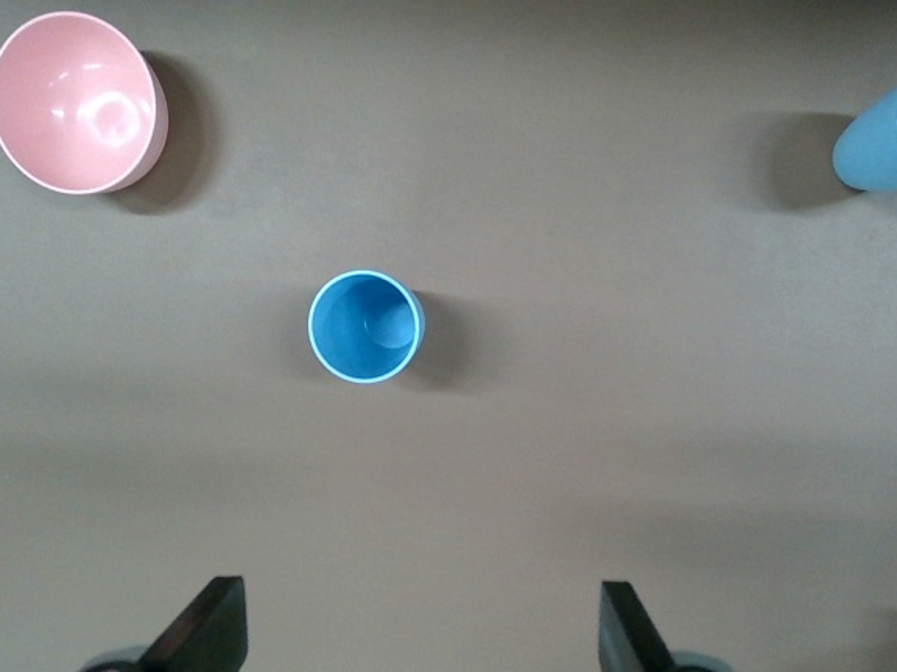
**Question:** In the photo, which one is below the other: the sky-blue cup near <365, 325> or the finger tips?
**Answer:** the finger tips

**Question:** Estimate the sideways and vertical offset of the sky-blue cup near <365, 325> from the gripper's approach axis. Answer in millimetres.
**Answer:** 74 mm left, 61 mm up

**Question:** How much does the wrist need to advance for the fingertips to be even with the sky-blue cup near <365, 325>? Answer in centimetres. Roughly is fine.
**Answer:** 37 cm

